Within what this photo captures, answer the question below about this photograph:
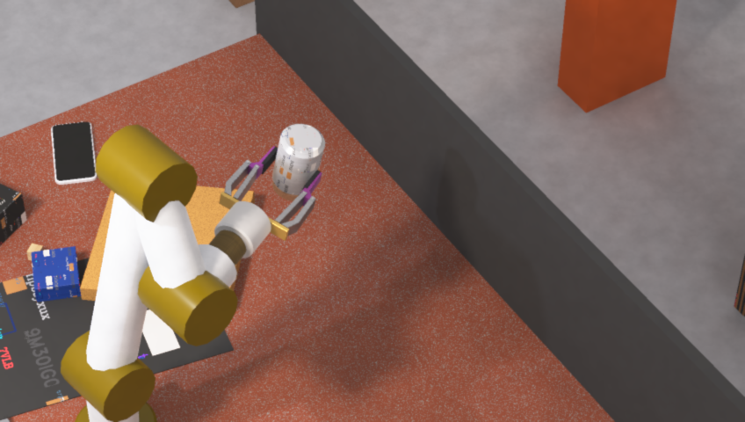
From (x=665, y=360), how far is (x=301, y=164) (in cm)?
58.4

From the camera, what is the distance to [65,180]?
323.8cm

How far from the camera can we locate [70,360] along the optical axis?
274.2cm

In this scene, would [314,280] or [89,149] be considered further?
[89,149]

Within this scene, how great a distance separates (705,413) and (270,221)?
2.168ft

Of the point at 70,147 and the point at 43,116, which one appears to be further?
the point at 43,116

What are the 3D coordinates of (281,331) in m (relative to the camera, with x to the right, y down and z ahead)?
(-0.142, 0.189, 3.015)

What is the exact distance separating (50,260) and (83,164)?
9.76 inches

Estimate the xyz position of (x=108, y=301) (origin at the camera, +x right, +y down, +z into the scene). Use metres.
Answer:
(-0.364, 0.125, 2.651)

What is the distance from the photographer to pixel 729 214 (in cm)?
447.3

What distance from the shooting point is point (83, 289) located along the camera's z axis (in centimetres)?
304.0

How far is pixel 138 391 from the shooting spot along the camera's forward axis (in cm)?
274.6

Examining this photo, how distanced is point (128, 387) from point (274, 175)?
374 mm

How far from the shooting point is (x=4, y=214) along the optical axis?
3.117 m

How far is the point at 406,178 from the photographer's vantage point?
3.205 meters

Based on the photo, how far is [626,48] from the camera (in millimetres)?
4637

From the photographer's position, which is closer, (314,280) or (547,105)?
(314,280)
